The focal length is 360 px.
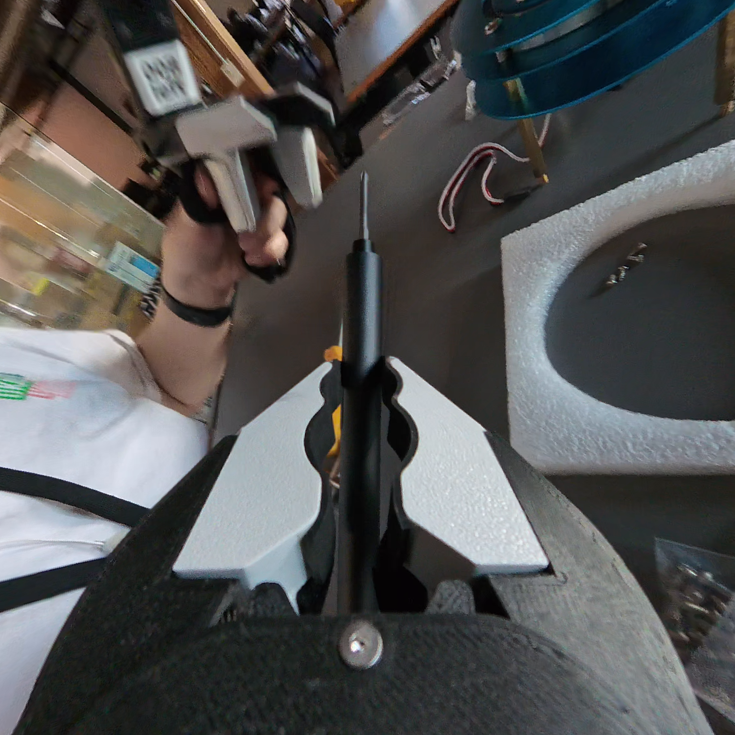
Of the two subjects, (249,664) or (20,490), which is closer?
(249,664)

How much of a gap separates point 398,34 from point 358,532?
242.3cm

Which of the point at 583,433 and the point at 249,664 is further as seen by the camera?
the point at 583,433

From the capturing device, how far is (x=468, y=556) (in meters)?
0.063

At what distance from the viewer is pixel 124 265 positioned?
9.840ft

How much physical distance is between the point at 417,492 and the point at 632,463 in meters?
0.076

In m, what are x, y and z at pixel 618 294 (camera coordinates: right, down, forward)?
(0.102, -0.029, 0.150)

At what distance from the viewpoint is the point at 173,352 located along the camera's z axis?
368 millimetres

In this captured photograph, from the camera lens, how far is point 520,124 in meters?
0.183

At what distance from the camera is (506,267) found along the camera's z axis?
6.90 inches

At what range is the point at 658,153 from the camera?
171 millimetres

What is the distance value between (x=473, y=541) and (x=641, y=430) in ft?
0.261

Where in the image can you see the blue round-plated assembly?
(589, 46)

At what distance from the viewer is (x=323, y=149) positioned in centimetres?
289.3

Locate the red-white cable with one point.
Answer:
(456, 180)

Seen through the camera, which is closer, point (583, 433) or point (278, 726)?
point (278, 726)

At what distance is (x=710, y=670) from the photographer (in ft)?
0.275

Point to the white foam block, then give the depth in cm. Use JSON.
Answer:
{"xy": [538, 335], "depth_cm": 14.9}

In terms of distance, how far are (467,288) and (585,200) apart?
0.219ft

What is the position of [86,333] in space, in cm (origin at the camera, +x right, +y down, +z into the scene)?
(-26.7, -3.1, 34.7)
